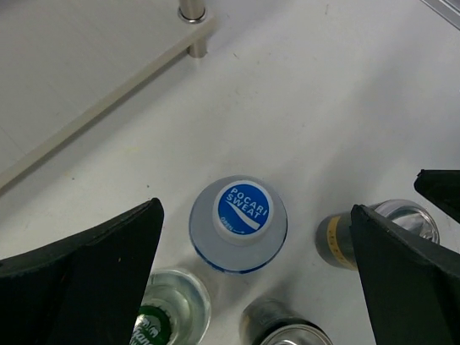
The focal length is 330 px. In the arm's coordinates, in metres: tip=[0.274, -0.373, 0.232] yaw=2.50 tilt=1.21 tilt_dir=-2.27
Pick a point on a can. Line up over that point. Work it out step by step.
Can: pixel (280, 340)
Where the gripper would land: (253, 214)
Offset right in the image ≈ 0.023 m
Offset up in the image ≈ -0.065 m
Image right, in the arm's axes = (cos(yaw), sin(yaw)) = (cos(2.50), sin(2.50)) = (-0.801, 0.598)
Image up, in the arm's axes = (-sin(yaw), cos(yaw)) = (-0.598, -0.801)
Move = offset right · image right + offset up · image up = 0.023 · (-0.801, 0.598) + (-0.065) · (-0.598, -0.801) = (0.020, 0.066) m
New position = tip + move = (0.274, -0.373) + (0.020, 0.066) = (0.294, -0.307) m
Length of the move = √(0.020² + 0.066²) = 0.069 m
Lined up to begin with (within 0.02 m)? 0.069 ≥ 0.02, so no
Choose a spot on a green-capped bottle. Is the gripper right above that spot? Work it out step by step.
Green-capped bottle: pixel (172, 320)
Where the gripper would land: (253, 214)
Offset right in the image ≈ -0.039 m
Offset up in the image ≈ -0.052 m
Image right, in the arm's axes = (cos(yaw), sin(yaw)) = (cos(2.50), sin(2.50)) = (-0.801, 0.598)
Image up, in the arm's axes = (-sin(yaw), cos(yaw)) = (-0.598, -0.801)
Move = offset right · image right + offset up · image up = -0.039 · (-0.801, 0.598) + (-0.052) · (-0.598, -0.801) = (0.062, 0.018) m
New position = tip + move = (0.274, -0.373) + (0.062, 0.018) = (0.336, -0.355) m
Length of the move = √(0.062² + 0.018²) = 0.065 m
Lined up (within 0.02 m)? 0.065 ≥ 0.02, so no
